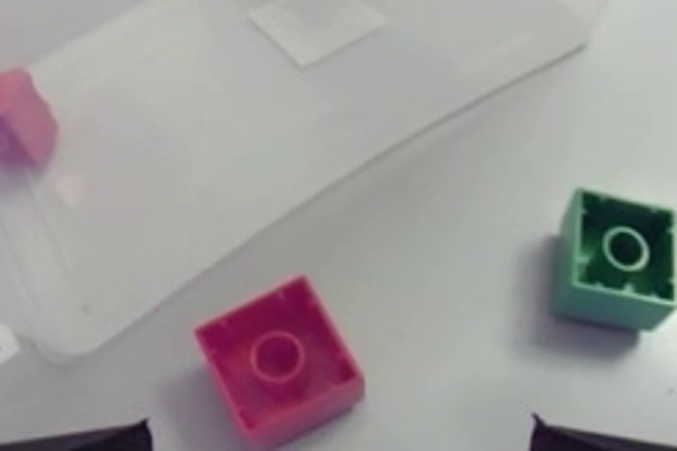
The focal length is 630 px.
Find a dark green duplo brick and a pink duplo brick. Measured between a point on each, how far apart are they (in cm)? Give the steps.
Dark green duplo brick: at (620, 236), depth ≈ 16.0 cm
Pink duplo brick: at (283, 363), depth ≈ 15.9 cm
Offset across the image ≈ 9.8 cm
Depth offset = 16.0 − 15.9 = 0.1 cm
Straight-line distance = √(offset across the image² + depth offset²) = √(9.8² + 0.1²) = 9.8 cm
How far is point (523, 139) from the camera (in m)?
0.200
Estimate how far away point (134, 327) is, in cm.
17.9
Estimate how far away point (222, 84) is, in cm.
21.6
